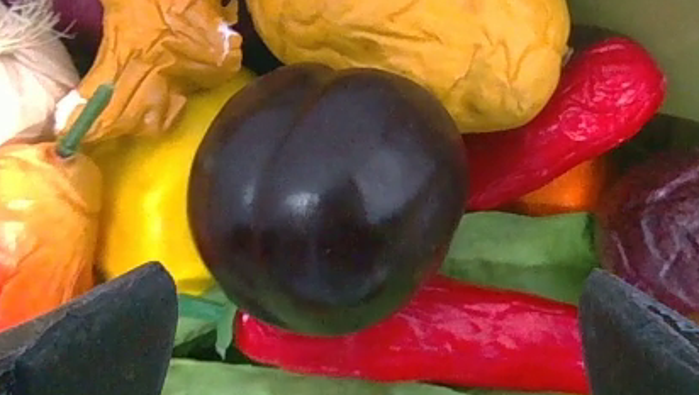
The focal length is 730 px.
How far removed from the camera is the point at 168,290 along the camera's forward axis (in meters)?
0.149

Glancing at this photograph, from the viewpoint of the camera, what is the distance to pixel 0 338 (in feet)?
0.350

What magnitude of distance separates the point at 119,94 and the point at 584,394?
0.151m

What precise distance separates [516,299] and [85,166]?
0.396 ft

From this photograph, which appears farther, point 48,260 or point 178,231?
point 178,231

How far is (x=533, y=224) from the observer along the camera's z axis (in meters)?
0.222

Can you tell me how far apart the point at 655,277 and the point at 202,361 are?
0.130 meters

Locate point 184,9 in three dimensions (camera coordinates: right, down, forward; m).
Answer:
(-0.041, -0.047, 0.187)

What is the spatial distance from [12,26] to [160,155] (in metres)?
0.046

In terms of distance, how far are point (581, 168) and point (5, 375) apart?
0.178 m

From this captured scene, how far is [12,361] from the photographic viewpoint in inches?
3.79

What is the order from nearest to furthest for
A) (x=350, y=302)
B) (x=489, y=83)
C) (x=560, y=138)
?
(x=350, y=302), (x=489, y=83), (x=560, y=138)

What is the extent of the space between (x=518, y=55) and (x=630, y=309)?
0.081 m

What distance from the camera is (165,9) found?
185mm

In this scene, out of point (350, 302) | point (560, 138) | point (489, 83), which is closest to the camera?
point (350, 302)

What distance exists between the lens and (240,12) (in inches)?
7.99

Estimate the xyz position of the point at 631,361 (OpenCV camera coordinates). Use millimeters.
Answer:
(44, 26, 112)

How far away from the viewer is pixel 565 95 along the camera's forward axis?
0.197 m

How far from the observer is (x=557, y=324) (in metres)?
0.206

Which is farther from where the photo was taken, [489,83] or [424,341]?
[424,341]

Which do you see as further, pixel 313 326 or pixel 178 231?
pixel 178 231

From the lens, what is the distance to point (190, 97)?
0.661 feet

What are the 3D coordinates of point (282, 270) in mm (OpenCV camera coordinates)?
(-14, 15, 153)
